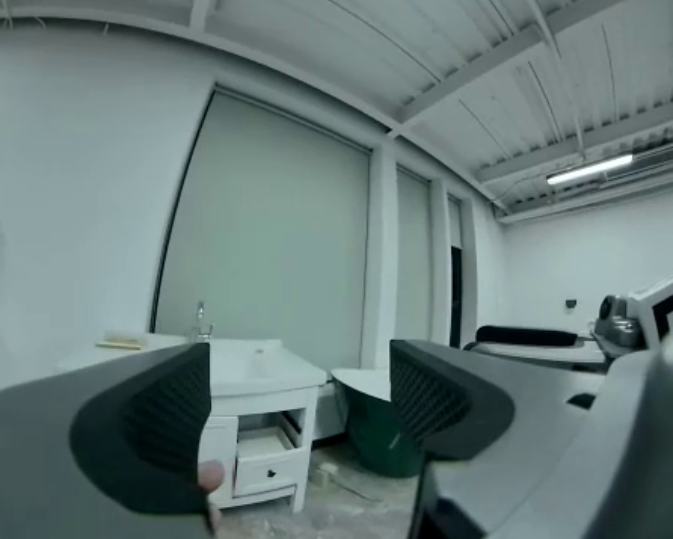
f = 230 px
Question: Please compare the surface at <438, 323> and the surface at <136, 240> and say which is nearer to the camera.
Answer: surface at <136, 240>

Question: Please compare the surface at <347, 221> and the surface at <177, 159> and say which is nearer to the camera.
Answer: surface at <177, 159>

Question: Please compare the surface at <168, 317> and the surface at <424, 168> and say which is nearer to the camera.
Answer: surface at <168, 317>

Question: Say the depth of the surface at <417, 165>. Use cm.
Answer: 230

